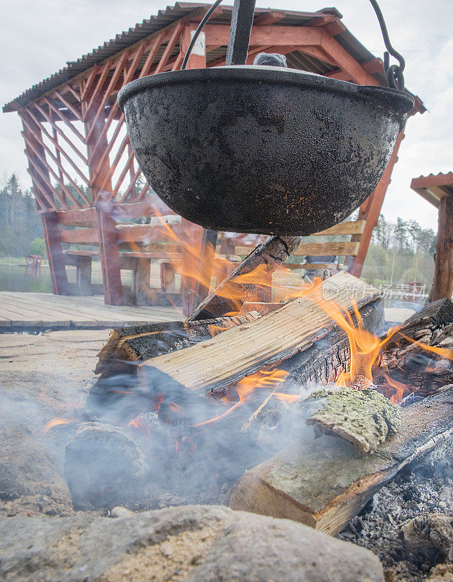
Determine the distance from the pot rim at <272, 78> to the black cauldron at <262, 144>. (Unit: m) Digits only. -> 0.073
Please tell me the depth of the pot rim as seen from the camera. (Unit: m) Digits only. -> 0.589
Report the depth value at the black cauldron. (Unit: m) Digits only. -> 0.614
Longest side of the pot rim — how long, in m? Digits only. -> 0.336
